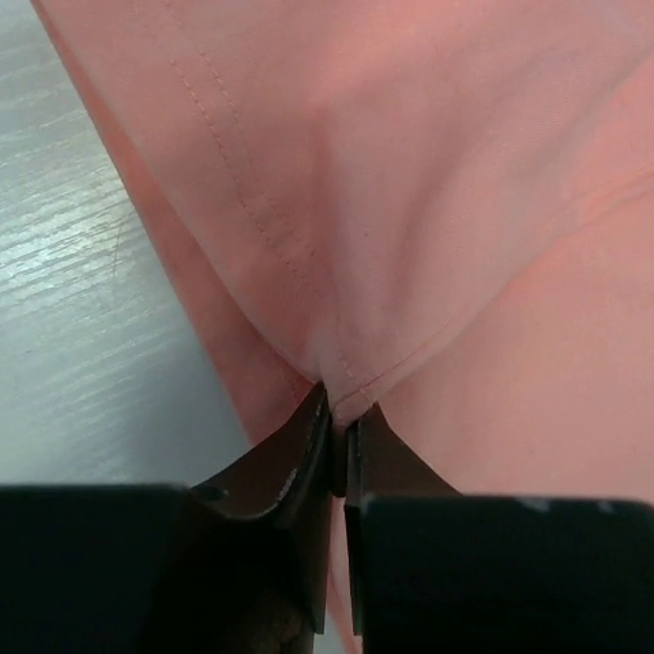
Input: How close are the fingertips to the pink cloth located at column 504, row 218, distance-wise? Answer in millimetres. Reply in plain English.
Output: Straight-line range from the fingertips to the pink cloth: 70 millimetres.
